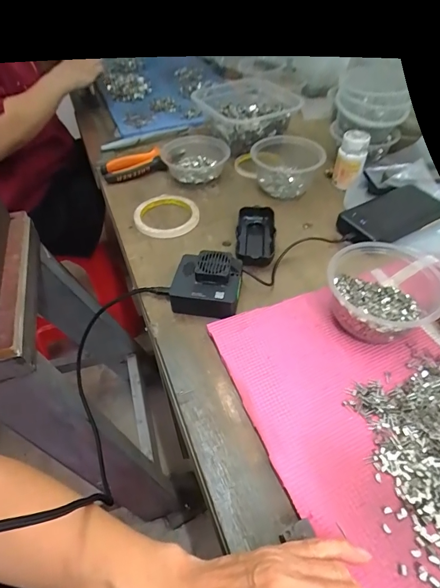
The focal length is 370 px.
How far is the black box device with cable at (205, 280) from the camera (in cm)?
43.8
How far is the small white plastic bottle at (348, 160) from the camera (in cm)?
58.7
